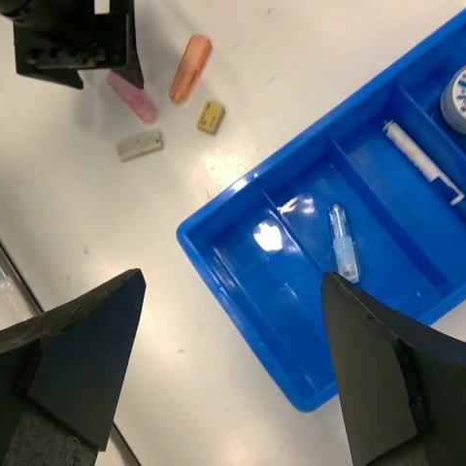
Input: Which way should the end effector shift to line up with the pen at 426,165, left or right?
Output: right
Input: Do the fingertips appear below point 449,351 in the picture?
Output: no
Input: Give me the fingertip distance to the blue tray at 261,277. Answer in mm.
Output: 268 mm
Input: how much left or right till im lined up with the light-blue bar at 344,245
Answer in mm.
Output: right: 105 mm
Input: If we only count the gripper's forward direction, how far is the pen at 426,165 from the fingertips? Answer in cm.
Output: 21.9 cm
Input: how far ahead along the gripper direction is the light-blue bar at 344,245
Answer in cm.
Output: 15.9 cm
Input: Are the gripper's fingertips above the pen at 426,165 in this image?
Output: no
